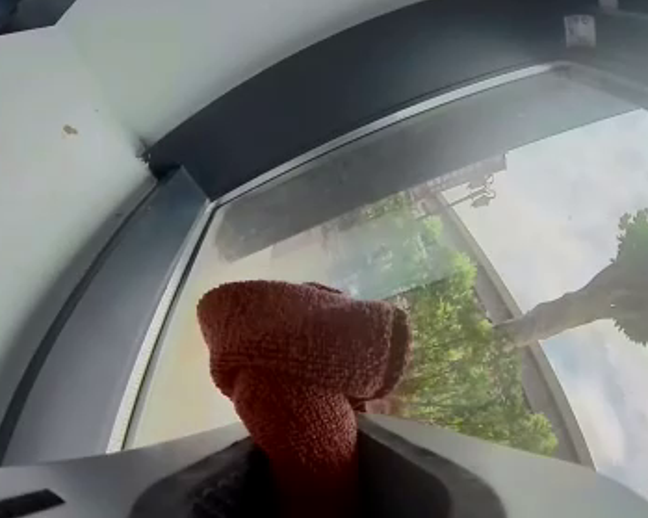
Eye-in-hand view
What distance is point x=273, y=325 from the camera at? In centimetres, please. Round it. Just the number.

8

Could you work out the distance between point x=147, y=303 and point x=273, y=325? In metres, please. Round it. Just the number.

0.24

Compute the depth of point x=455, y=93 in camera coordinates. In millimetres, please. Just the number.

337

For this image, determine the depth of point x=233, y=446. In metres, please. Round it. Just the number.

0.07

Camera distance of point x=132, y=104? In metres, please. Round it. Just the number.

0.35

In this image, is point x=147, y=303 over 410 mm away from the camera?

no

